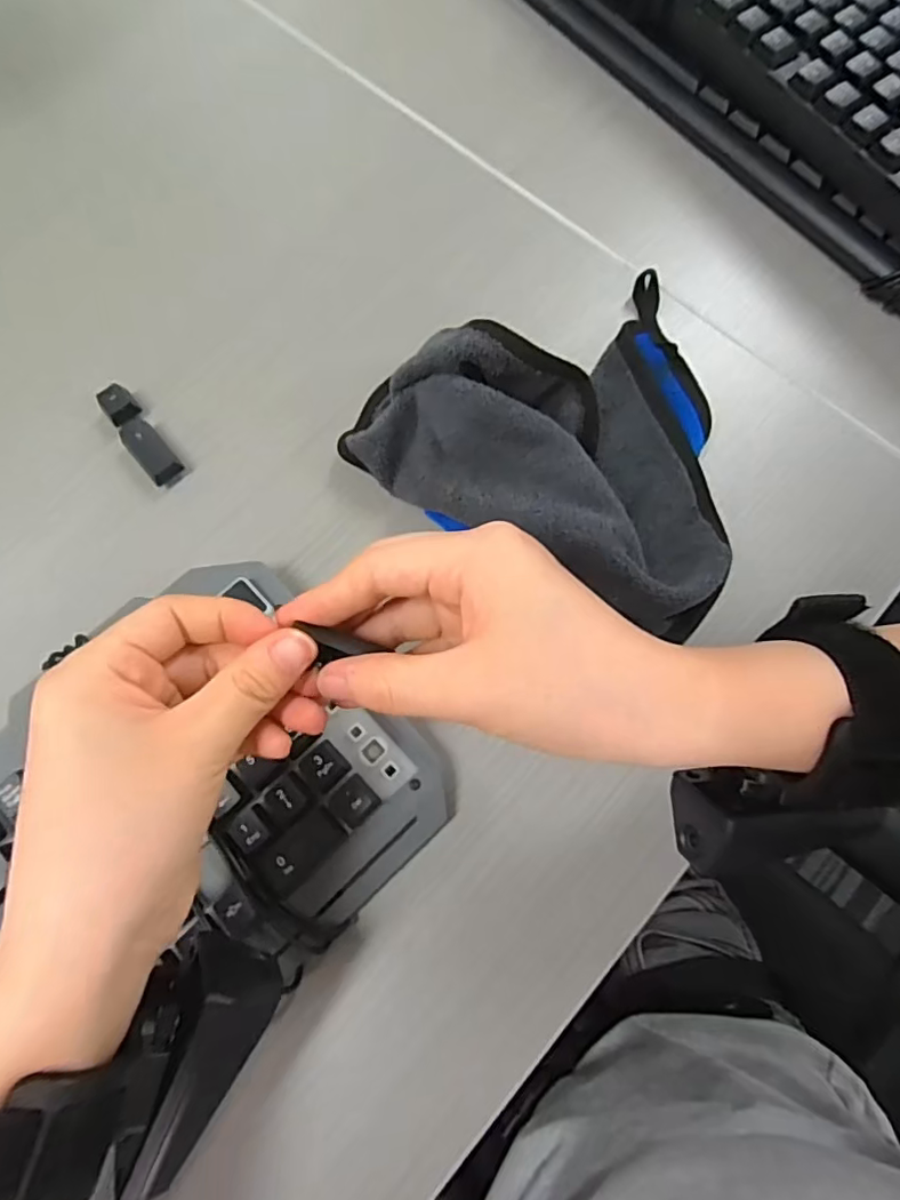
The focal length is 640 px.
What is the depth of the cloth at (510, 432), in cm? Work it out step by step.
Endpoints: (368, 397), (728, 578)
Real size ≈ 19.0 cm
Size in the image = sqrt((728 - 368)^2 + (578 - 397)^2) = 403 px
Depth = focal length * real size / size in the image = 640 * 19.0 / 403 = 30.2 cm
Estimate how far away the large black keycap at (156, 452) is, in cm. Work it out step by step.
Endpoints: (127, 422), (176, 482)
Real size ≈ 4.0 cm
Size in the image = sqrt((176 - 127)^2 + (482 - 422)^2) = 77 px
Depth = focal length * real size / size in the image = 640 * 4.0 / 77 = 33.2 cm
